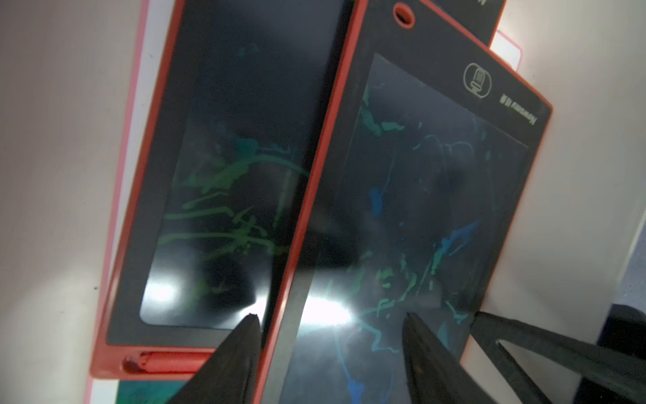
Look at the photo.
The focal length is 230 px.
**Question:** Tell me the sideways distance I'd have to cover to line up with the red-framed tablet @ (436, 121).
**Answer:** 2.2 inches right

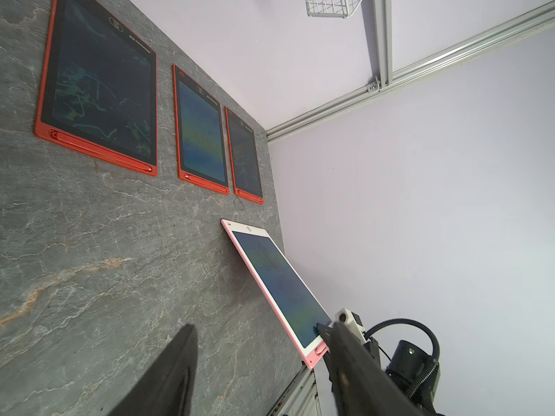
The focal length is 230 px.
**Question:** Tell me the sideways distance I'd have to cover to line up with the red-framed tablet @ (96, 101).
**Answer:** 8.1 inches left

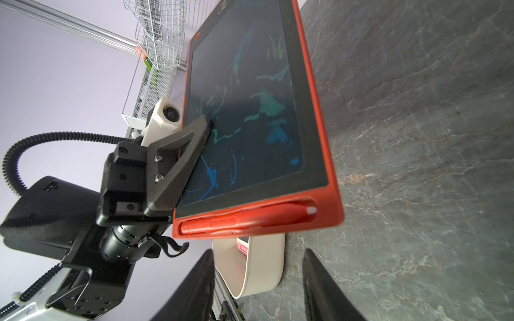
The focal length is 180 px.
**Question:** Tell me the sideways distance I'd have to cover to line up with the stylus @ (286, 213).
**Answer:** 0.5 inches right

